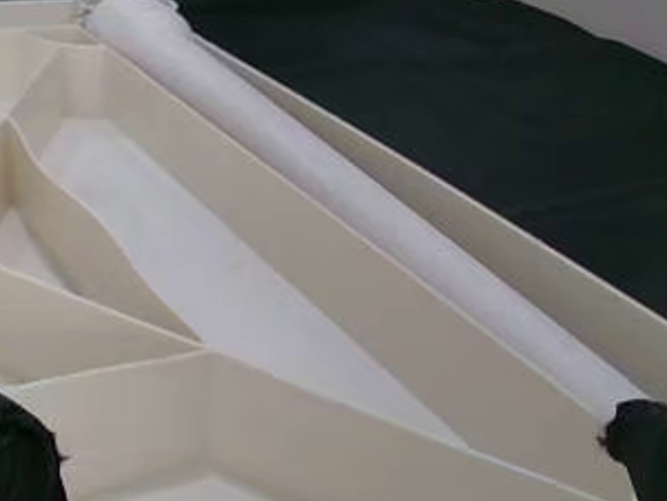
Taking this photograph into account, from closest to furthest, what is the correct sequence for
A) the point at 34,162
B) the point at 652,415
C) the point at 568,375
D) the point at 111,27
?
the point at 652,415 → the point at 568,375 → the point at 34,162 → the point at 111,27

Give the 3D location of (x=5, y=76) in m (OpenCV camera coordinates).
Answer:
(-0.158, -0.084, 0.442)

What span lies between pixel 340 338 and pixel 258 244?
0.061 m

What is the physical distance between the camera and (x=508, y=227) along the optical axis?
0.300 m

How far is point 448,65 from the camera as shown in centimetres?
60.5

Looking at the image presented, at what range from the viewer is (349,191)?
320 millimetres

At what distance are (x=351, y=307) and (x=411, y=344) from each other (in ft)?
0.095

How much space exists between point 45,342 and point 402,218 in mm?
124

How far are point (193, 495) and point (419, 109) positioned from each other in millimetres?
336

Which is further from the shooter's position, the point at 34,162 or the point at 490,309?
the point at 34,162

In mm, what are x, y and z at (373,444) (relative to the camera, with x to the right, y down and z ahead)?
(10, 46, 211)

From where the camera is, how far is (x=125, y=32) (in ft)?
1.463

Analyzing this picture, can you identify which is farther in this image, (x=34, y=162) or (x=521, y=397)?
(x=34, y=162)

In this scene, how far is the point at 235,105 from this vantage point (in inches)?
14.98

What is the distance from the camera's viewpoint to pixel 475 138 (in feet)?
1.589

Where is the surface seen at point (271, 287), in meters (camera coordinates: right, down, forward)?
(-0.021, 0.013, 0.311)

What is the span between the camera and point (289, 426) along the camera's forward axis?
21.9cm

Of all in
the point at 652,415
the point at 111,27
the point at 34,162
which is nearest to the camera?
the point at 652,415

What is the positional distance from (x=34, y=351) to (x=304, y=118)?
176 mm

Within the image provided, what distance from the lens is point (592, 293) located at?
0.893 feet

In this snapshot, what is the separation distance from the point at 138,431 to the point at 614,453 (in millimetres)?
137

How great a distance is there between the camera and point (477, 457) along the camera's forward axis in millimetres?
203

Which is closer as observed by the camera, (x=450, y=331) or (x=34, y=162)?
(x=450, y=331)
